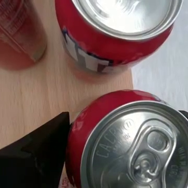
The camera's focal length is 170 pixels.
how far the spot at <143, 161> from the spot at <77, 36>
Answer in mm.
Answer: 61 millimeters
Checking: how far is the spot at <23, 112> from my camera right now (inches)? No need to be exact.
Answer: 7 inches
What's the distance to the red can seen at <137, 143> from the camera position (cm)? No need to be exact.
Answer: 6 centimeters
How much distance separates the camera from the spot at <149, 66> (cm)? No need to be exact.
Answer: 35 centimeters
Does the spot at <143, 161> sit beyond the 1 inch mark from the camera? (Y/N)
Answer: Y
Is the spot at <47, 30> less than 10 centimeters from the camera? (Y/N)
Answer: N
